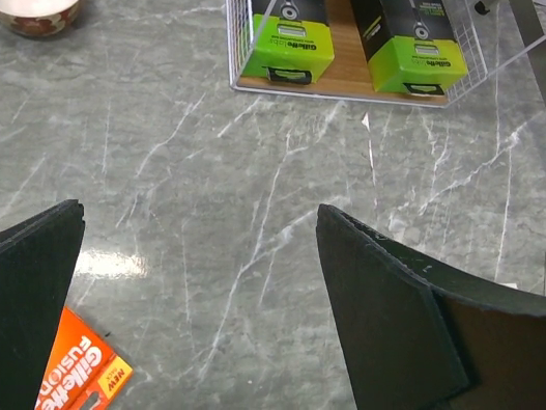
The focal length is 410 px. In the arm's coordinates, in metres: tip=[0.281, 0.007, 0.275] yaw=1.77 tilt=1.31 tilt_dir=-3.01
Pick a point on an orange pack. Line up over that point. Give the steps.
Orange pack: at (86, 374)
Spot straight below the gripper: (148, 292)
Gap right in the image ≈ -0.047 m
Gap up in the image ≈ -0.069 m
Image right, in the arm's axes = (cos(yaw), sin(yaw)) = (cos(1.77), sin(1.77)) = (-0.198, 0.980)
Image up, in the arm's axes = (-sin(yaw), cos(yaw)) = (-0.980, -0.198)
Move = gap right * image right + gap up * image up = -0.047 * (-0.198, 0.980) + (-0.069) * (-0.980, -0.198) = (0.077, -0.032) m
Goal = tip + move = (0.281, 0.007) + (0.077, -0.032) = (0.358, -0.025) m
Distance to move = sqrt(0.077^2 + (-0.032)^2) = 0.083 m
Already lined up (within 0.02 m)? 0.083 >= 0.02, so no
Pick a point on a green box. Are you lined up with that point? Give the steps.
Green box: at (413, 52)
Spot straight below the gripper: (148, 292)
Gap right in the image ≈ 0.290 m
Gap up in the image ≈ 0.278 m
Image right, in the arm's axes = (cos(yaw), sin(yaw)) = (cos(1.77), sin(1.77)) = (-0.198, 0.980)
Image up, in the arm's axes = (-sin(yaw), cos(yaw)) = (-0.980, -0.198)
Move = gap right * image right + gap up * image up = 0.290 * (-0.198, 0.980) + 0.278 * (-0.980, -0.198) = (-0.330, 0.229) m
Goal = tip + move = (0.281, 0.007) + (-0.330, 0.229) = (-0.049, 0.236) m
Distance to move = sqrt((-0.330)^2 + 0.229^2) = 0.402 m
Lined up (within 0.02 m)? 0.402 >= 0.02, so no
